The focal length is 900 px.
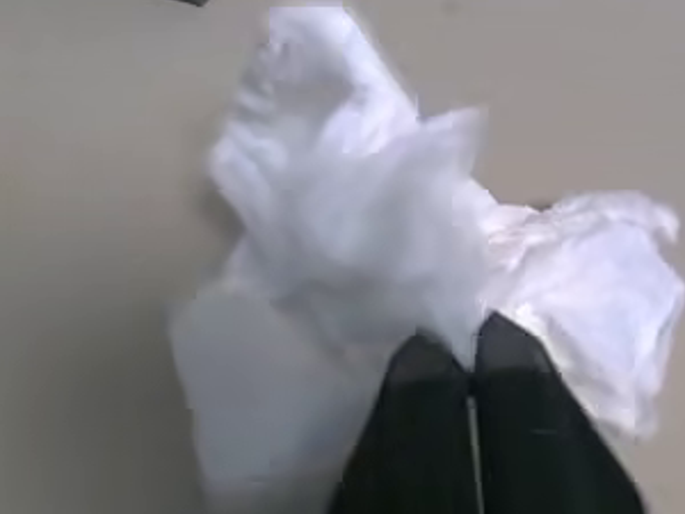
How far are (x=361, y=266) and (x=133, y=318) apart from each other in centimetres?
4.4

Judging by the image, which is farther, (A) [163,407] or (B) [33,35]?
(B) [33,35]

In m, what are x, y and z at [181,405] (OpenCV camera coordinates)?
(-0.024, 0.022, 0.133)

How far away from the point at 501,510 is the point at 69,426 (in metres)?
0.07

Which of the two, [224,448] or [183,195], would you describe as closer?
[224,448]

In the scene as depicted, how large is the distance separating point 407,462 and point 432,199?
0.125 feet

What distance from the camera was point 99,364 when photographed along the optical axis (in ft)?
0.46

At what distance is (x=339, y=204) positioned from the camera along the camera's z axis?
0.12 metres

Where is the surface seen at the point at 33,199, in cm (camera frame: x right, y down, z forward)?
(-5.4, -1.0, 16.1)

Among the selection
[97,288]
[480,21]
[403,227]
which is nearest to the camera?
[403,227]

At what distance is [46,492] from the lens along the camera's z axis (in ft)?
0.41

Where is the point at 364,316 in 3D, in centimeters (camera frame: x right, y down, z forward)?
(0.3, 0.8, 12.3)

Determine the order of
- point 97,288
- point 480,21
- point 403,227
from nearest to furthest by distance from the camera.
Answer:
point 403,227 → point 97,288 → point 480,21

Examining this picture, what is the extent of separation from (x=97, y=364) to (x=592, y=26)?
121mm

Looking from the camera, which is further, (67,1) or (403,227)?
(67,1)

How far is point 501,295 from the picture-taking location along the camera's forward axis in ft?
0.40

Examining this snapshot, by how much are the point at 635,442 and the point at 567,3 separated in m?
0.11

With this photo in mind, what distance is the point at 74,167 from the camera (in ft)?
0.54

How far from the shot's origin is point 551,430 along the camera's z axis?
0.315 ft

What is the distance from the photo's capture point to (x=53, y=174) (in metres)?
0.17

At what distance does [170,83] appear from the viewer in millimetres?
179

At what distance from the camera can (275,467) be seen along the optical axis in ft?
0.39

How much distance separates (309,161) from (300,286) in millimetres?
18
